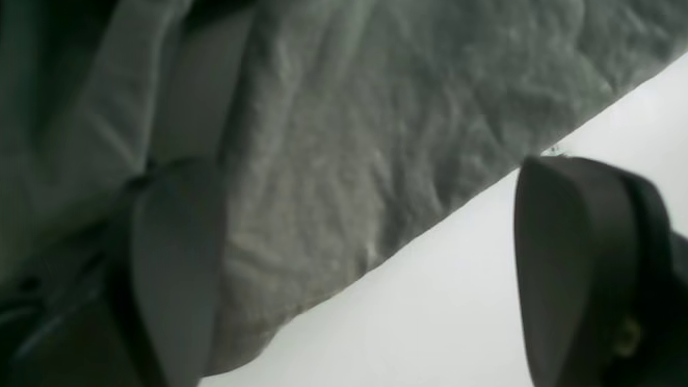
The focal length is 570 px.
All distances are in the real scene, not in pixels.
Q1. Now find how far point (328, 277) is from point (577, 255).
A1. Just about 10.9 centimeters.

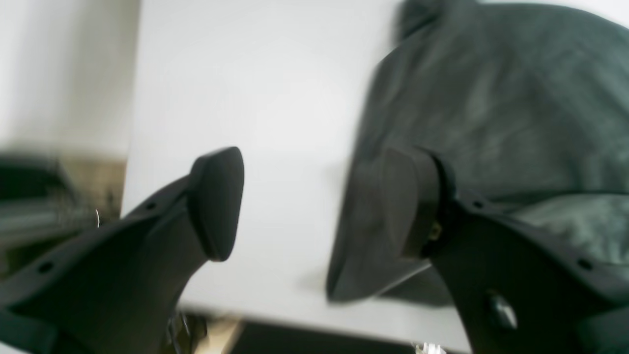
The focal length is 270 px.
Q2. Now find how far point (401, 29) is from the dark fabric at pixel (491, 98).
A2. Just about 11.0 centimeters.

